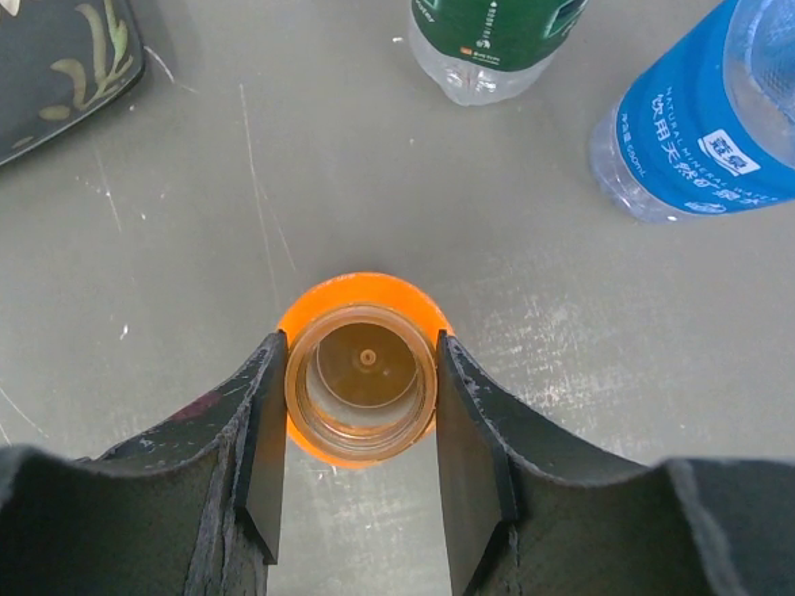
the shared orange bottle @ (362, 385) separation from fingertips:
1.9 cm.
